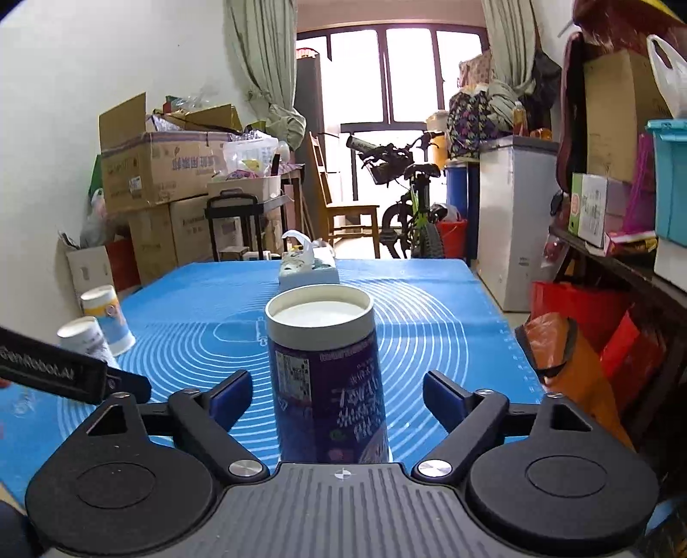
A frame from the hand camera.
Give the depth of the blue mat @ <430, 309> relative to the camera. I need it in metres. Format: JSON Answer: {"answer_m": 0.43}
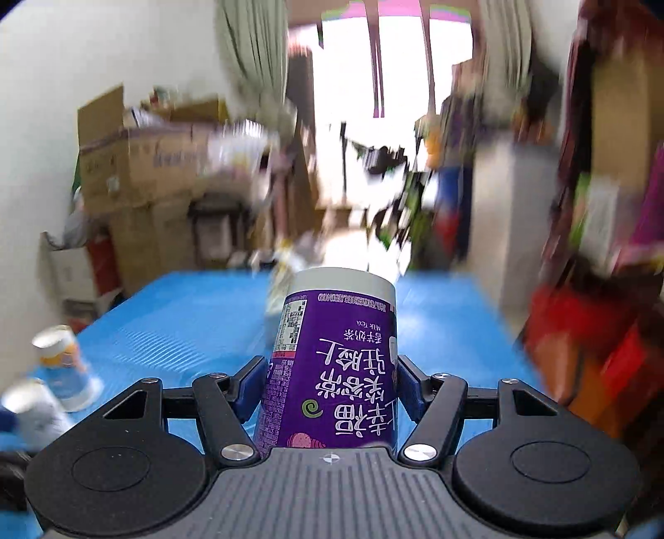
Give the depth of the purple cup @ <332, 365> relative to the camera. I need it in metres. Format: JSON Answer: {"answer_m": 0.10}
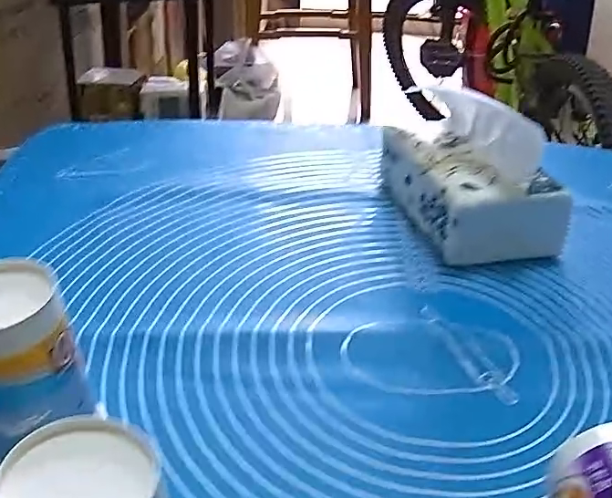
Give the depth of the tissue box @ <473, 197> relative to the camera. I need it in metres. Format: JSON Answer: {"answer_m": 0.41}
